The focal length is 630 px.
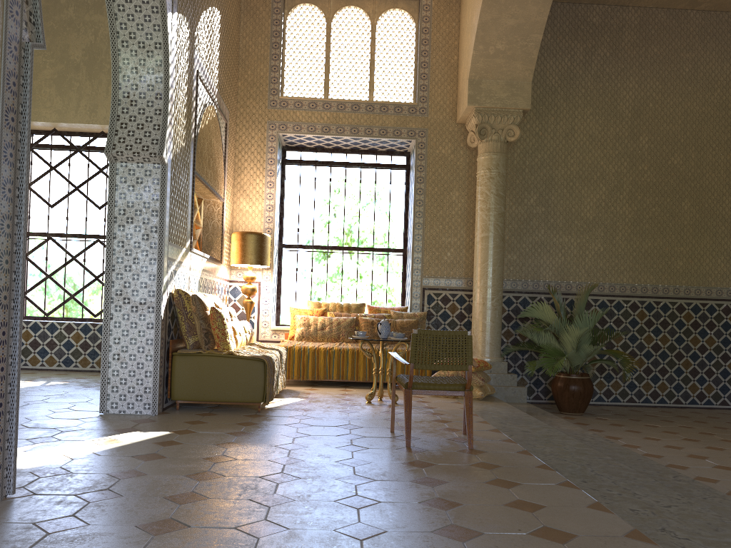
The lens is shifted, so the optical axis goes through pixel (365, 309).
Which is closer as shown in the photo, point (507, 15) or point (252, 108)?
point (507, 15)

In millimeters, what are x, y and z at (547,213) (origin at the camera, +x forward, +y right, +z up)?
(13077, 3759, 1979)

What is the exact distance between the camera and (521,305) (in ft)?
42.8

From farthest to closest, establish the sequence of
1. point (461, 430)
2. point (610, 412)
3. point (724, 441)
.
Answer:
point (610, 412)
point (724, 441)
point (461, 430)

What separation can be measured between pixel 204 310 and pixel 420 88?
7229 millimetres

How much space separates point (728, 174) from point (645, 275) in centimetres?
278

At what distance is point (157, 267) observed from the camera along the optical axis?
25.5ft

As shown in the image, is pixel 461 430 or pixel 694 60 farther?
pixel 694 60

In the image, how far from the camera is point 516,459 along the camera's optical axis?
6.02 m

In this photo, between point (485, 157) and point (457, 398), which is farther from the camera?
point (485, 157)

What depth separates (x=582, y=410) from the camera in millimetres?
11585

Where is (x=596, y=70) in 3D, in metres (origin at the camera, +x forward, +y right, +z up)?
(13.15, 4.80, 4.98)

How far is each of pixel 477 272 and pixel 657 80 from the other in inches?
226

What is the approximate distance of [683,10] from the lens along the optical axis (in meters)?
13.2

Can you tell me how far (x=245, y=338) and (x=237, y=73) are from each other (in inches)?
240

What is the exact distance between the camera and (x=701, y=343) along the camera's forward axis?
43.3 ft

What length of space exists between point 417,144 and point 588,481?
9112 millimetres

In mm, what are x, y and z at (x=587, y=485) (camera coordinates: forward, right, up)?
(5161, 1810, -1440)

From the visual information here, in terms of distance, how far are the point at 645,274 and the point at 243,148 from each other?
8.70 metres

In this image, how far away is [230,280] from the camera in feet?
41.9

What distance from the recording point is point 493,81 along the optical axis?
1193 centimetres

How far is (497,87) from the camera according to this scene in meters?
11.9

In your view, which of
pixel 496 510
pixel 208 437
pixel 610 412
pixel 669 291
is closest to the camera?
pixel 496 510
